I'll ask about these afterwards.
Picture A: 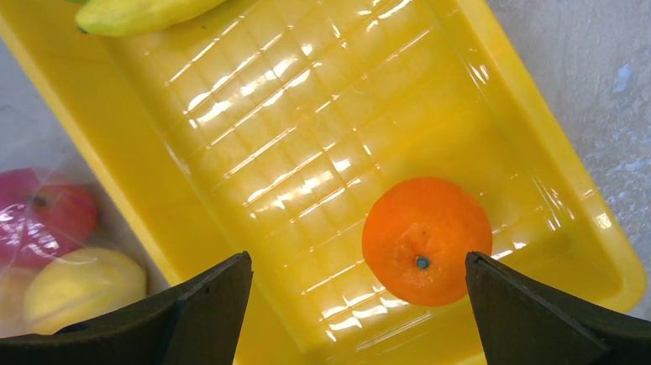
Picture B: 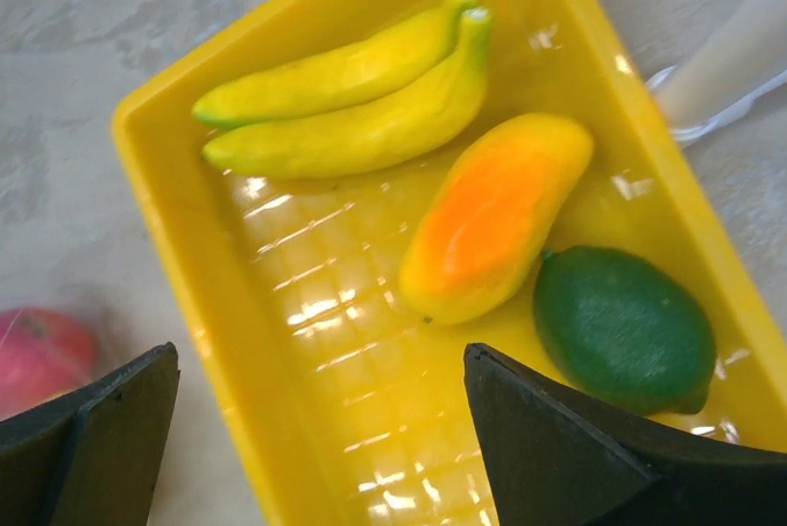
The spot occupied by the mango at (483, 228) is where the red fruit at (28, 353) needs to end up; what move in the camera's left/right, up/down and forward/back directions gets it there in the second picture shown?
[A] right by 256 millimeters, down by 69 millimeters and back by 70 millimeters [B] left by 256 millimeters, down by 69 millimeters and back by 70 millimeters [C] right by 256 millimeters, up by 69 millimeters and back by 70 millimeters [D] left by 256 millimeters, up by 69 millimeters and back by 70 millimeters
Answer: C
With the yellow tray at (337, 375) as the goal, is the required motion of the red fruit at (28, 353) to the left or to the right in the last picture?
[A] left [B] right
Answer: B
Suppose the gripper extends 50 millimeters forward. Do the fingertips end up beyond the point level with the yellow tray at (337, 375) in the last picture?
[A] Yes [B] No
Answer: B
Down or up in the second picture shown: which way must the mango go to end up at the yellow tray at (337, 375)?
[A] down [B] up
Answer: A
